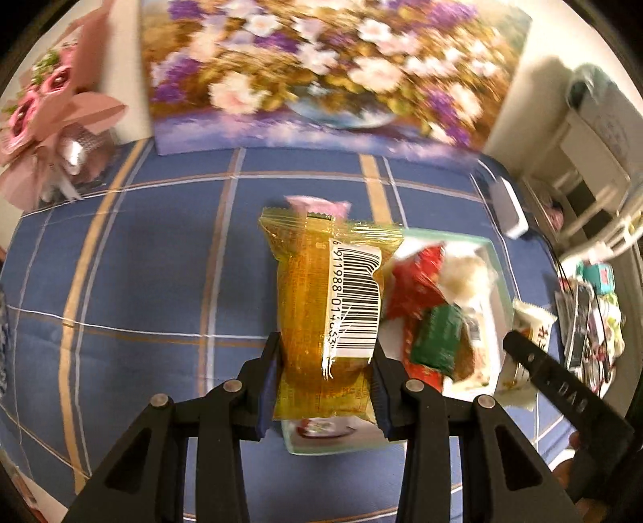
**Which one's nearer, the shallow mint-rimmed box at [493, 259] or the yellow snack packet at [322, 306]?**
The yellow snack packet is nearer.

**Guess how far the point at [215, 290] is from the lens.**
Estimated at 24.2 cm.

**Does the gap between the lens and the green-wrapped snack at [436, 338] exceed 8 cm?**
Yep

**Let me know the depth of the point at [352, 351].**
Roughly 9.1 cm from the viewpoint.

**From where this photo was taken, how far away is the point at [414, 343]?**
Around 22.3 cm.

